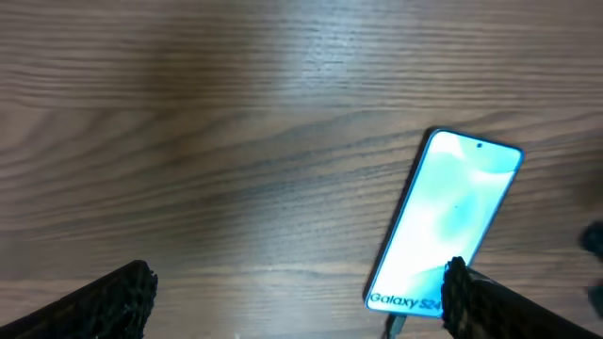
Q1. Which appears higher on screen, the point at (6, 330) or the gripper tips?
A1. the gripper tips

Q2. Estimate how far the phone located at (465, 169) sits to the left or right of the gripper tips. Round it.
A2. 12 centimeters right

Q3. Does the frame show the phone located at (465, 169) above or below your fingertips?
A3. above

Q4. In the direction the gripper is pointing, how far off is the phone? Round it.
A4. roughly 13 centimeters

